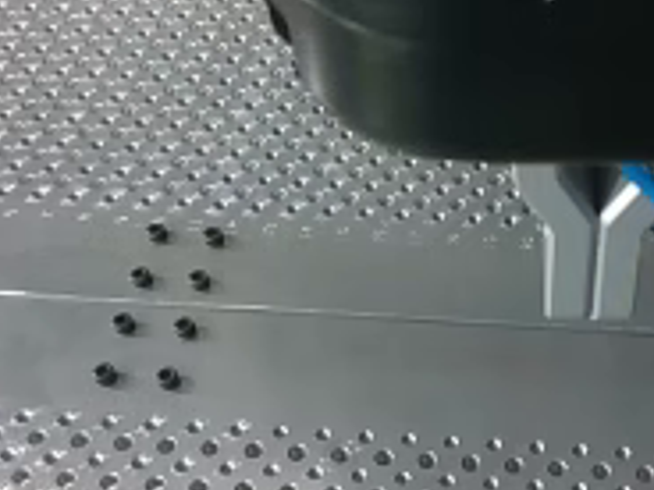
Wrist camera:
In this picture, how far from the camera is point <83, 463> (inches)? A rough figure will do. 20 in
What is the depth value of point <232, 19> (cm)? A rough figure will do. 72 cm
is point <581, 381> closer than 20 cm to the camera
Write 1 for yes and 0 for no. 0
